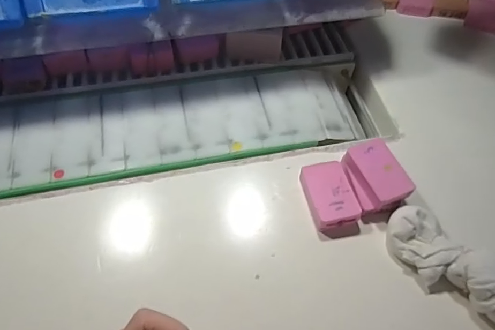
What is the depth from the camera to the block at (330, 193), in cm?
43.3
